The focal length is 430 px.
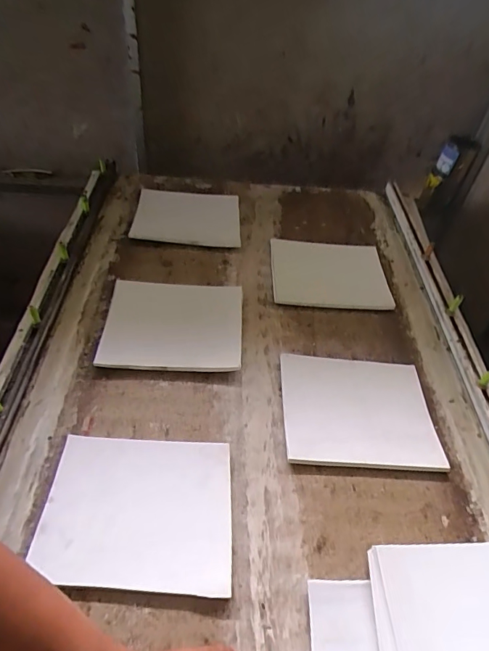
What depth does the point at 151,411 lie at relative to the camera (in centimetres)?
72.1

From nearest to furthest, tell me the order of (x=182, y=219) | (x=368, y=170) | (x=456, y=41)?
(x=182, y=219) < (x=456, y=41) < (x=368, y=170)

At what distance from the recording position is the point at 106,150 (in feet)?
4.543

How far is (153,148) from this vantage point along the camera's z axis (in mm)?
1369

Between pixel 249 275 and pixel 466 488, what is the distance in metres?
0.578

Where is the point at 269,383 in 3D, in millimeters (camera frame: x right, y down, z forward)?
(46, 107, 781)

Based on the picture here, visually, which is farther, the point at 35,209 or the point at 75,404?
the point at 35,209

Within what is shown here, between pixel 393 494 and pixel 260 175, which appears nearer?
pixel 393 494

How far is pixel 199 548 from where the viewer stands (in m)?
0.579

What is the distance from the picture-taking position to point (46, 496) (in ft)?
2.003

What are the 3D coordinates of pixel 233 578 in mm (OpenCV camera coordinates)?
(-15, 342, 574)

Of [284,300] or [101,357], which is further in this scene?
[284,300]

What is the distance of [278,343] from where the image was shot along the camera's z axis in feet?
2.789

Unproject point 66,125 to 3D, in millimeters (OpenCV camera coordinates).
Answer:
(-553, -620, 1321)

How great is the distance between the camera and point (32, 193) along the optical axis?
1382 mm

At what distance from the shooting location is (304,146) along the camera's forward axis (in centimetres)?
139.2

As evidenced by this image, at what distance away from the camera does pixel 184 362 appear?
77.2 centimetres

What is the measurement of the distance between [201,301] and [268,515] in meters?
0.421

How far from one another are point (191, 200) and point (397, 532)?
2.751 feet

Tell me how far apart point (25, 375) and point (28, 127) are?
990 mm

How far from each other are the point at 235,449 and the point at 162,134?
104.6 centimetres

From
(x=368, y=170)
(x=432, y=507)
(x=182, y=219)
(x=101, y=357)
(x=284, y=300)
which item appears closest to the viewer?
(x=432, y=507)

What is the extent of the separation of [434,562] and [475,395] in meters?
0.333
